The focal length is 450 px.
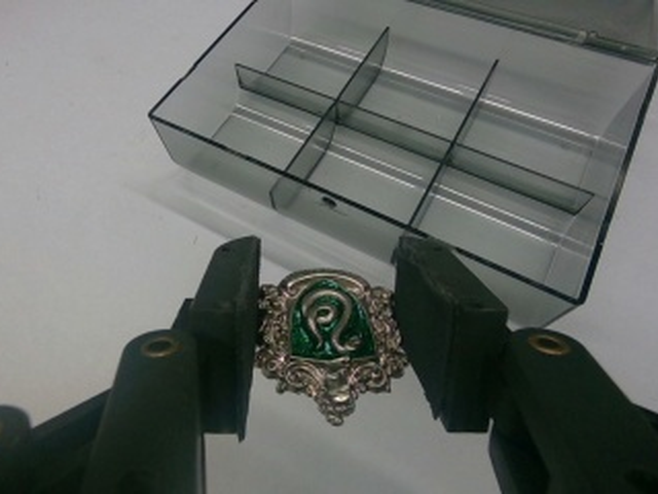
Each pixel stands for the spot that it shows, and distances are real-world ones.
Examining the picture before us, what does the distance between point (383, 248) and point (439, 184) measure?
0.167 ft

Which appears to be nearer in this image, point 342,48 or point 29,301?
point 29,301

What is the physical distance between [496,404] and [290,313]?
4.2 centimetres

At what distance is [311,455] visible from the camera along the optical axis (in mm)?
168

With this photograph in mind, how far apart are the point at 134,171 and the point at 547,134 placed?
214mm

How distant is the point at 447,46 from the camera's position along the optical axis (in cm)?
24.2

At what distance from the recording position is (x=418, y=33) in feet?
0.80

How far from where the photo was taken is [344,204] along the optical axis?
0.559 ft

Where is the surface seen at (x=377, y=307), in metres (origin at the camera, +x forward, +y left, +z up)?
(0.097, -0.010, -0.013)

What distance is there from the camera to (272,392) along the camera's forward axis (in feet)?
0.59

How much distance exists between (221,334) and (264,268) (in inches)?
5.26

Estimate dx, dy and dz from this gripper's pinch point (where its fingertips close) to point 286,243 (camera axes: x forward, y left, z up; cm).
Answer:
(9.8, 1.9, 0.8)

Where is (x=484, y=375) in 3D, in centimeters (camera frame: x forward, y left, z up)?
(7.5, -2.5, -2.1)

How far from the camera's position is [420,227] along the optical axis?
0.21 m

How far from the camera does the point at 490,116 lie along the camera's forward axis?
242 millimetres

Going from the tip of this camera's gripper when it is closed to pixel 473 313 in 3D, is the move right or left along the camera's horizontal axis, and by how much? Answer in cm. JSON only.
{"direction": "right", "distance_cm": 2.4}

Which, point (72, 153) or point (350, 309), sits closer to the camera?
point (350, 309)

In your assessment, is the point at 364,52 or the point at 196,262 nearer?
the point at 196,262

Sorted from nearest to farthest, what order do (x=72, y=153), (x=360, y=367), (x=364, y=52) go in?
1. (x=360, y=367)
2. (x=72, y=153)
3. (x=364, y=52)

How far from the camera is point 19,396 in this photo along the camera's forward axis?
17.6 cm

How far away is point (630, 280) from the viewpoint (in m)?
0.20

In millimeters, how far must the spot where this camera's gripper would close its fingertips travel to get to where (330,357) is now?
28

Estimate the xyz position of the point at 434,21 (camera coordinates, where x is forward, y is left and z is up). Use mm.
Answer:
(232, -53, 115)

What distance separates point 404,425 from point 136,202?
0.534 ft

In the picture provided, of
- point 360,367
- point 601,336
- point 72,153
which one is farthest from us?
point 72,153

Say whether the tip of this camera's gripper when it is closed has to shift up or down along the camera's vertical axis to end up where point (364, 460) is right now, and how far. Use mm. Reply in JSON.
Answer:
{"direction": "down", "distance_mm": 73}

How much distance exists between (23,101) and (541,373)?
308 mm
